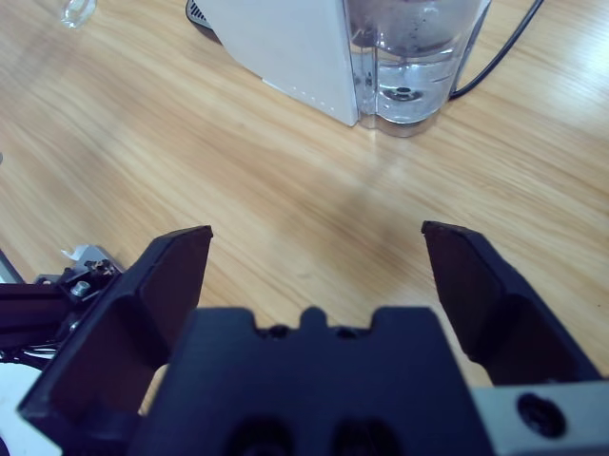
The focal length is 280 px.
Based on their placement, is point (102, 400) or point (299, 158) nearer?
point (102, 400)

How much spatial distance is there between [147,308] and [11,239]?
0.48 metres

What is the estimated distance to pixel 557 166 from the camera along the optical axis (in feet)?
0.79

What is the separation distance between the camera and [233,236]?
0.30 metres

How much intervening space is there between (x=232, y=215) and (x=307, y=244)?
9.1cm

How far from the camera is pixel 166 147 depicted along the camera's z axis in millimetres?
340

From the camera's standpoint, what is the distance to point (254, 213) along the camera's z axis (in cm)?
30.0

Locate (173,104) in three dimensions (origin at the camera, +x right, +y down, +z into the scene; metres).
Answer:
(-0.171, -0.168, 0.347)

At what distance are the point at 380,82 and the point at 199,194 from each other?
218 millimetres

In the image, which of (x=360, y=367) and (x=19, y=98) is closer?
(x=360, y=367)

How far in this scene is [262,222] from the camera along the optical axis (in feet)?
0.97

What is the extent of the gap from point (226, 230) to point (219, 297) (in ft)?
0.24

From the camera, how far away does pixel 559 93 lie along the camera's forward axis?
249mm

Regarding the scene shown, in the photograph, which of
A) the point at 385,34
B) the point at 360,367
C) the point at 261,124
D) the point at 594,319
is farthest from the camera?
the point at 261,124

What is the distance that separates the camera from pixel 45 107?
15.86 inches

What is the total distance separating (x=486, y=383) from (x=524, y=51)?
30.1 cm

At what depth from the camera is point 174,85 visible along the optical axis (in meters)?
0.35

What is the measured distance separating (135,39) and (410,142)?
397 mm

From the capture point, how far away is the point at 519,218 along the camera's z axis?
9.56 inches

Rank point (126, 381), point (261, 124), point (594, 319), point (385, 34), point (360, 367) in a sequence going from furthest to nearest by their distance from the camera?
point (261, 124), point (594, 319), point (385, 34), point (126, 381), point (360, 367)

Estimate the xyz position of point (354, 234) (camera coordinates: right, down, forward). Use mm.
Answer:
(41, -7, 273)

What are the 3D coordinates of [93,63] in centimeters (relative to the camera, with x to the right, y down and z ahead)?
(-31.1, -25.4, 39.2)

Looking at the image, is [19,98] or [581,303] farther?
[19,98]
